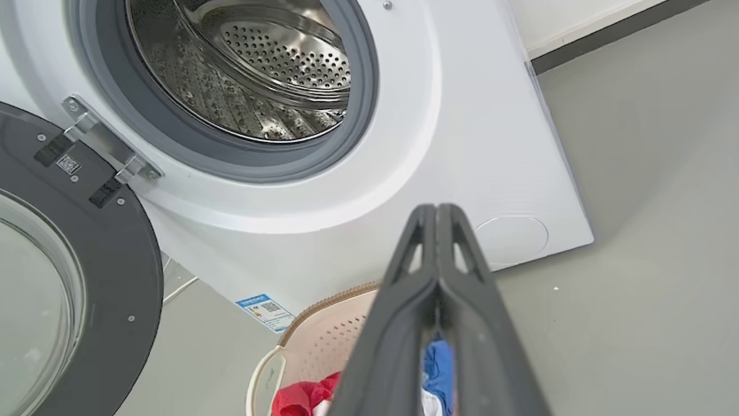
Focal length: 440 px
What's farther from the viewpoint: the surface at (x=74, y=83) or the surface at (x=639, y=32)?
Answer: the surface at (x=639, y=32)
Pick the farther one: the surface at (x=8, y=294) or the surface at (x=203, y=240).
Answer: the surface at (x=203, y=240)
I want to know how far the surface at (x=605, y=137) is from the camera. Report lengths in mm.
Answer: 782 millimetres
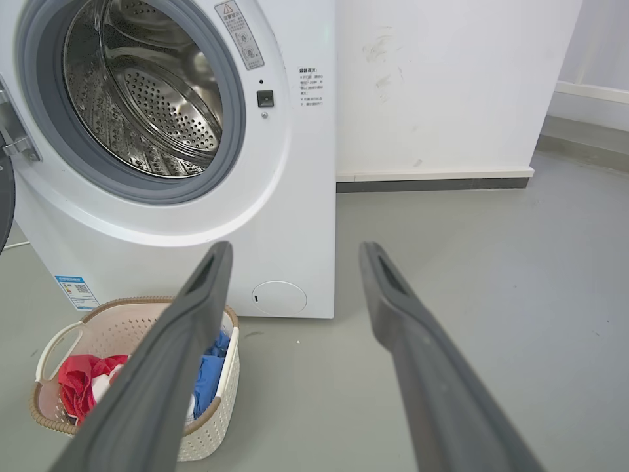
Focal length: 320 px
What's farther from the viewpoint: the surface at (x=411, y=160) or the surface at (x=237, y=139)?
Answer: the surface at (x=411, y=160)
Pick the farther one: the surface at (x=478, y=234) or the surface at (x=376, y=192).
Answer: the surface at (x=376, y=192)
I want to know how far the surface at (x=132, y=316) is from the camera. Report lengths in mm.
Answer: 600 millimetres
